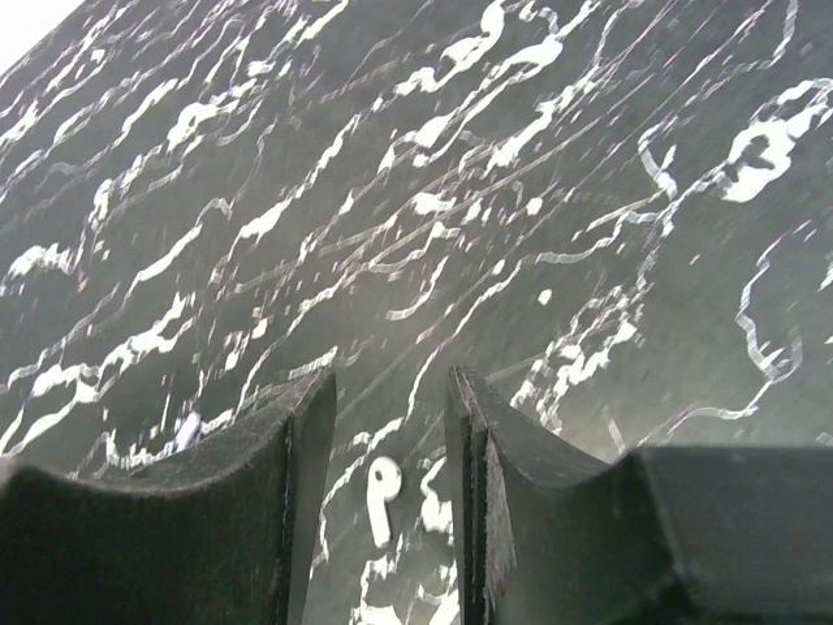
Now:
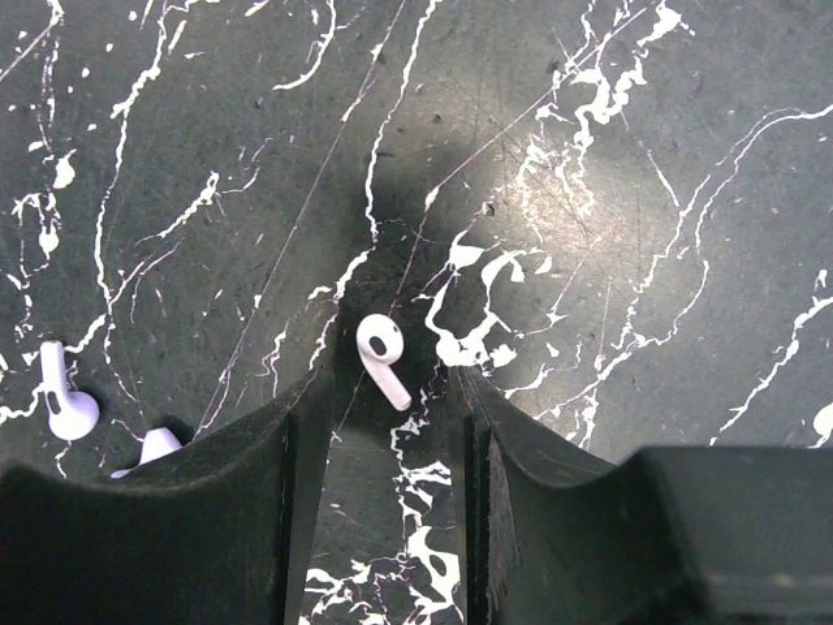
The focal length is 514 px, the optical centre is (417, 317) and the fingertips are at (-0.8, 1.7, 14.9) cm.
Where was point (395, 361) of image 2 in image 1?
[389, 500]
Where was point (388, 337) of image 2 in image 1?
[389, 476]
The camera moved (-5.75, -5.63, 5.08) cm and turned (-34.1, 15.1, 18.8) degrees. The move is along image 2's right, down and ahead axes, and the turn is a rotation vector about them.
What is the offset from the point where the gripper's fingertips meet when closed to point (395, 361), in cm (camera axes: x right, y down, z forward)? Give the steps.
Same point in image 1: (389, 500)
Lens distortion: small
Corrected for the turn = (389, 500) rotated by (34.1, -15.1, -18.8) degrees = (260, 212)
Shift in y = 212 − 361 = -149 px
Pixels from centre = 212 − 317 = -105 px
Depth = (focal length × move down − pixels from centre × move ahead) / shift = (514 × (-5.63) − (-105) × 5.08) / (-149) = (-2893.82 − (-533.4)) / (-149) = -2360.42 / (-149) = 15.8 cm
Right of the camera = (x − centre x) × depth / focal length = (395 − 417) × 15.8 / 514 = -0.7 cm
Down from the camera = (y − centre y) × depth / focal length = (361 − 317) × 15.8 / 514 = 1.4 cm
Offset = (right, down, depth) − fingertips = (-0.7, 1.4, 15.8) − (-0.8, 1.7, 14.9) = (0.1, -0.3, 0.9) cm
Between the fingers? maybe
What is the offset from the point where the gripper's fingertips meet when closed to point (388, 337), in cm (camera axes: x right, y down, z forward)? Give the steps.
Same point in image 1: (389, 476)
Lens distortion: small
Corrected for the turn = (389, 476) rotated by (34.1, -15.1, -18.8) degrees = (250, 189)
Shift in y = 189 − 337 = -148 px
Pixels from centre = 189 − 317 = -128 px
Depth = (focal length × move down − pixels from centre × move ahead) / shift = (514 × (-5.63) − (-128) × 5.08) / (-148) = (-2893.82 − (-650.24)) / (-148) = -2243.58 / (-148) = 15.2 cm
Right of the camera = (x − centre x) × depth / focal length = (388 − 417) × 15.2 / 514 = -0.9 cm
Down from the camera = (y − centre y) × depth / focal length = (337 − 317) × 15.2 / 514 = 0.6 cm
Offset = (right, down, depth) − fingertips = (-0.9, 0.6, 15.2) − (-0.8, 1.7, 14.9) = (-0.1, -1.1, 0.3) cm
Between the fingers? maybe
